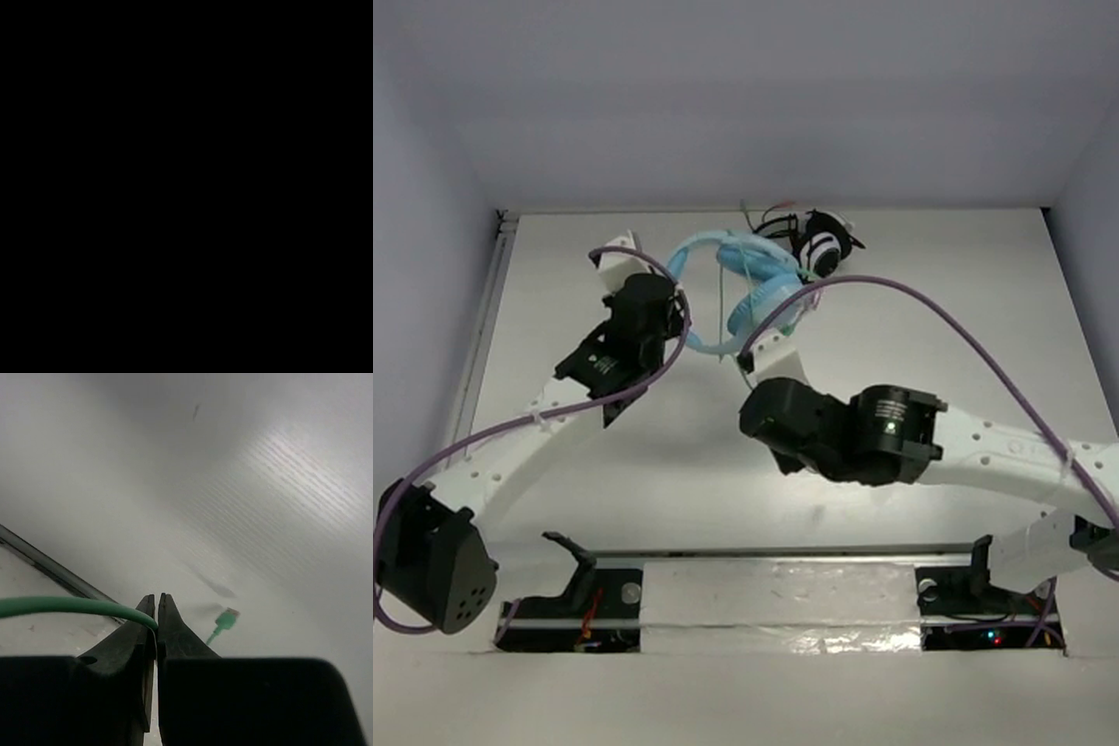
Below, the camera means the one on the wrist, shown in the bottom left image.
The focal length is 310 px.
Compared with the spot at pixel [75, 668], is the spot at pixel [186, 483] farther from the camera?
Yes.

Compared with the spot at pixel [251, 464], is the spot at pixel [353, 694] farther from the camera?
Yes.

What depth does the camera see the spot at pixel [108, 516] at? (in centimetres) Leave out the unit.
28

